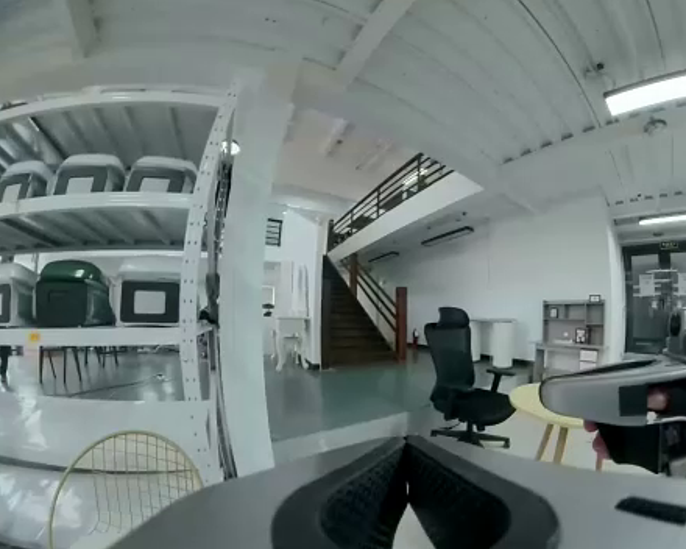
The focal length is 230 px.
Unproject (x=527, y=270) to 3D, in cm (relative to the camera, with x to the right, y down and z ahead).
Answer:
(275.1, -16.5, 290.0)

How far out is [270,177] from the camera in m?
1.334

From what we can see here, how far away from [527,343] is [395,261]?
3965 millimetres

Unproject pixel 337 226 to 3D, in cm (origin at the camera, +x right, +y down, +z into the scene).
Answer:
(-18.6, -147.3, 747.5)

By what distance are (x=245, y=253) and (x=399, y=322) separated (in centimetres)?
304.7

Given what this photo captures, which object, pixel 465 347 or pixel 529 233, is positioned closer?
pixel 465 347

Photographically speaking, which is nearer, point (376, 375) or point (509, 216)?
point (376, 375)

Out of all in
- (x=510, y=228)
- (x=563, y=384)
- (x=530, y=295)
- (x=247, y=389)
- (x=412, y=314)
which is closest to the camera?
(x=563, y=384)

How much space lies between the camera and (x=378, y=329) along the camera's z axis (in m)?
4.413

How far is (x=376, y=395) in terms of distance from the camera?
2032 mm

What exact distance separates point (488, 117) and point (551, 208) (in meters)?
2.004

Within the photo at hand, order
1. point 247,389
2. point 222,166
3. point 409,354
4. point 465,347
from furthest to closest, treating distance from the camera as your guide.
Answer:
point 409,354 → point 465,347 → point 222,166 → point 247,389

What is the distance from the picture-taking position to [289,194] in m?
7.343

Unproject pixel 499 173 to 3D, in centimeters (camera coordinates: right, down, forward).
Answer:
(173.5, -125.9, 232.0)

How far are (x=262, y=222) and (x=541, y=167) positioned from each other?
2.690m

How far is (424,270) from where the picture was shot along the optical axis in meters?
5.081

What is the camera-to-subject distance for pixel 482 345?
3.420 m

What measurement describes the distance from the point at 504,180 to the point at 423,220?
150.6 cm

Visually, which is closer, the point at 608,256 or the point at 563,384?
the point at 563,384

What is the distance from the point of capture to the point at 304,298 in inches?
146.23

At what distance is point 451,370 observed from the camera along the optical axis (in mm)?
1515

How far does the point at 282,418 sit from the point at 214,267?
1.164 m

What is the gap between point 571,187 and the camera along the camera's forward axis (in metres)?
2.207
